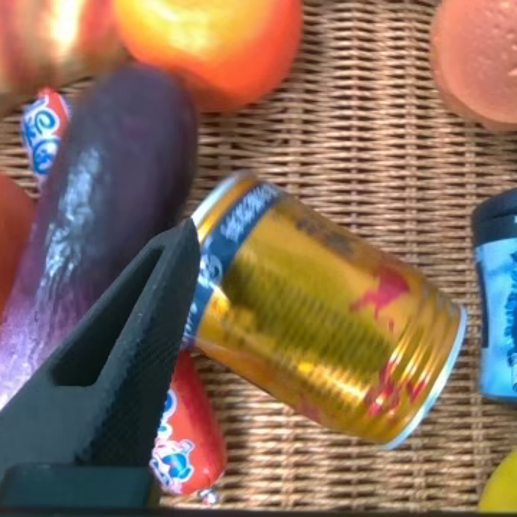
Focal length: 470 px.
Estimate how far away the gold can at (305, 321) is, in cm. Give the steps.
True size ≈ 5.9 cm
Edge pixels: (265, 391), (356, 236)
Size in the image = √((356 − 265)² + (391 − 236)²) = 180 px
Distance from the camera = focal length × true size / size in the image = 470 × 5.9 / 180 = 15.4 cm
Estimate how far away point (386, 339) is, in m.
0.142
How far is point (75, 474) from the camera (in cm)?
6.2
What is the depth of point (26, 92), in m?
0.199
